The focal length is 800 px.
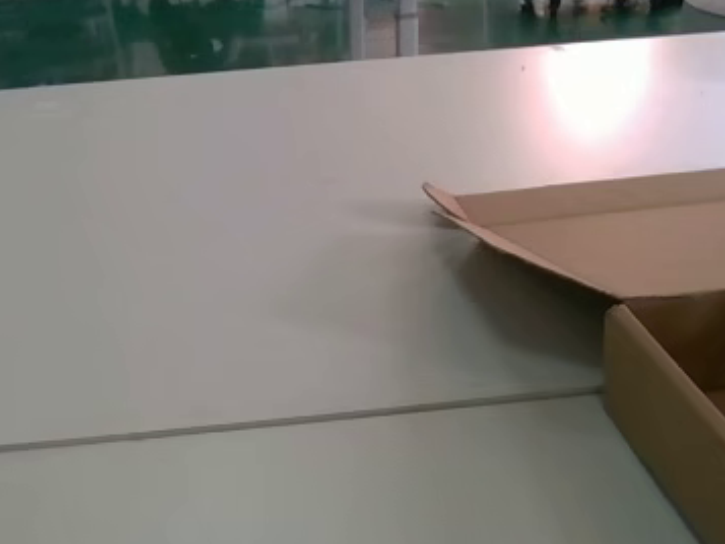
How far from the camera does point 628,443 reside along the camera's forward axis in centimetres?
38.0

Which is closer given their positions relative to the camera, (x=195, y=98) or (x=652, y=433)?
(x=652, y=433)

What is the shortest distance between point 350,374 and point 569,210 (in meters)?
0.226

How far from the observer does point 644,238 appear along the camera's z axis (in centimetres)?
52.7

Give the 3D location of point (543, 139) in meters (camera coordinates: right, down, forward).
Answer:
(0.157, -0.117, 0.718)

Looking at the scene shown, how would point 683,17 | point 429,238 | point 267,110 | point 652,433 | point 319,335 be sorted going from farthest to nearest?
point 683,17 > point 267,110 > point 429,238 > point 319,335 > point 652,433

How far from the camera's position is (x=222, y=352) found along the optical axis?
44.8 cm

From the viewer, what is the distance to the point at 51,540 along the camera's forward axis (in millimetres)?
330

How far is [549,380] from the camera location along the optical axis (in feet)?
1.388

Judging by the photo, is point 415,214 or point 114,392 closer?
point 114,392

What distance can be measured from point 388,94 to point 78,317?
453mm

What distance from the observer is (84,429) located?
0.390 metres

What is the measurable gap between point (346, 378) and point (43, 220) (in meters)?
0.305

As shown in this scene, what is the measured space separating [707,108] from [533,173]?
0.780 ft

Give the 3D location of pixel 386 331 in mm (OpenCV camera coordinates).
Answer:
(13, 34, 465)

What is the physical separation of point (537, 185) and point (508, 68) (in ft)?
0.987

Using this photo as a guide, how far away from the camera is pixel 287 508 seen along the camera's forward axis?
348 millimetres

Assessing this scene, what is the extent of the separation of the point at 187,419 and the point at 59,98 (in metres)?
0.577

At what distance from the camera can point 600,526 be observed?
1.116ft

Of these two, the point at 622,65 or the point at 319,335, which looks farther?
the point at 622,65

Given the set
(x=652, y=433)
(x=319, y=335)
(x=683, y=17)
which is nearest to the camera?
(x=652, y=433)

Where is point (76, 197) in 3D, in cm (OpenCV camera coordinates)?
(-23.2, -6.0, 62.5)

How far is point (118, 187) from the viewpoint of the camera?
644 millimetres
